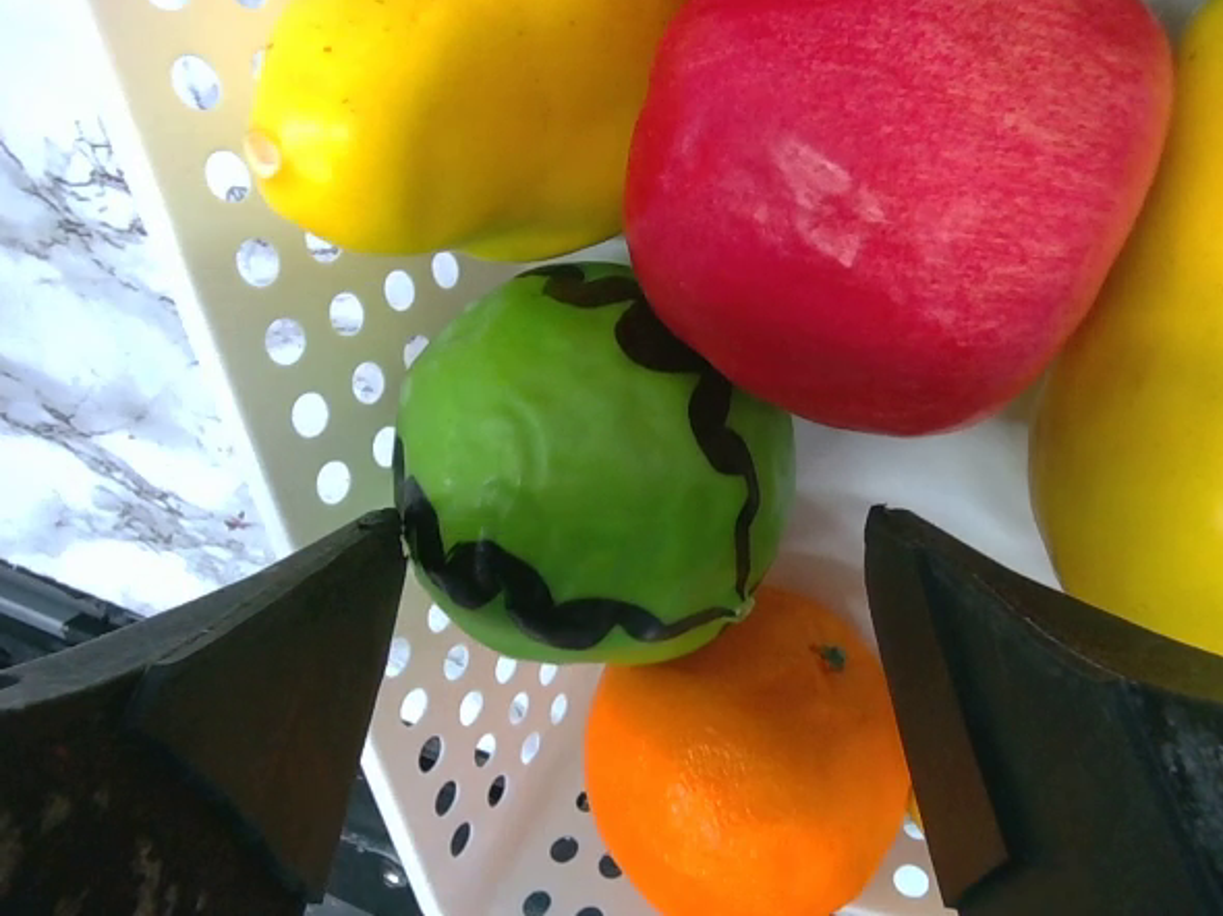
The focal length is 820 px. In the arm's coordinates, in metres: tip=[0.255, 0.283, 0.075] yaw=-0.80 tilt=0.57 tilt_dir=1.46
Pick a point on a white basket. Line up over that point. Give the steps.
White basket: pixel (481, 859)
Going straight down, the gripper lands at: (637, 531)
Offset right in the picture ≈ -0.047 m
Offset up in the picture ≈ -0.109 m
Picture right, in the arm's axes = (cos(yaw), sin(yaw)) = (cos(-0.80), sin(-0.80)) = (0.697, -0.717)
Picture up, in the arm's axes = (-sin(yaw), cos(yaw)) = (0.717, 0.697)
Move = offset right × picture right + offset up × picture up = -0.047 × (0.697, -0.717) + (-0.109) × (0.717, 0.697) = (-0.111, -0.042) m
Goal = tip + move = (0.255, 0.283) + (-0.111, -0.042) = (0.144, 0.241) m
Length of the move = √((-0.111)² + (-0.042)²) = 0.119 m
Lined up already (within 0.02 m)? 0.119 ≥ 0.02, so no
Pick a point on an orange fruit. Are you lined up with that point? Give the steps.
Orange fruit: pixel (749, 782)
Going straight down, the gripper lands at: (637, 531)
Offset right in the picture ≈ 0.024 m
Offset up in the picture ≈ -0.048 m
Picture right, in the arm's axes = (cos(yaw), sin(yaw)) = (cos(-0.80), sin(-0.80)) = (0.697, -0.717)
Picture up, in the arm's axes = (-sin(yaw), cos(yaw)) = (0.717, 0.697)
Move = offset right × picture right + offset up × picture up = 0.024 × (0.697, -0.717) + (-0.048) × (0.717, 0.697) = (-0.018, -0.051) m
Goal = tip + move = (0.255, 0.283) + (-0.018, -0.051) = (0.237, 0.232) m
Length of the move = √((-0.018)² + (-0.051)²) = 0.054 m
Lined up (within 0.02 m)? 0.054 ≥ 0.02, so no
